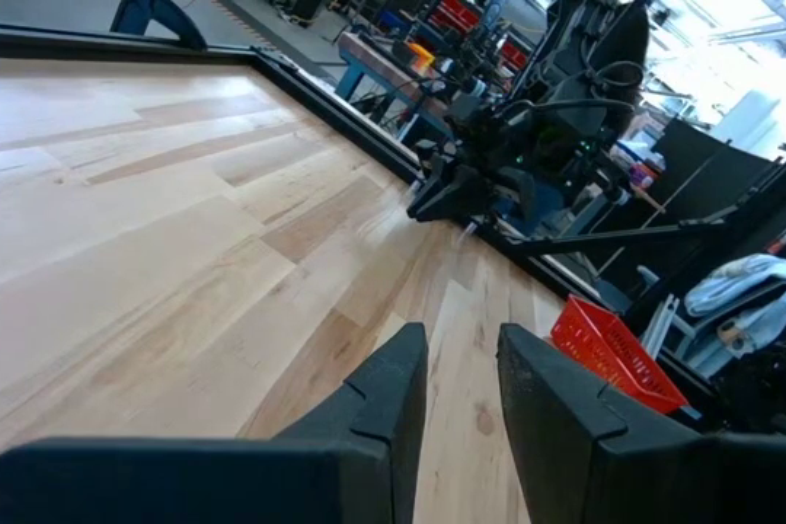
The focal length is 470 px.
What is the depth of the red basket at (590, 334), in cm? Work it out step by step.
Real size ~ 17.0 cm
Edges: (561, 315), (685, 397)
Size in pixels = sqrt((685 - 561)**2 + (397 - 315)**2) = 149 px
Distance from the camera = focal length * real size / size in pixels = 470 * 17.0 / 149 = 53.6 cm
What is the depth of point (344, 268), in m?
0.429
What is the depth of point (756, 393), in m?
0.779
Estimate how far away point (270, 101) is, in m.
0.641
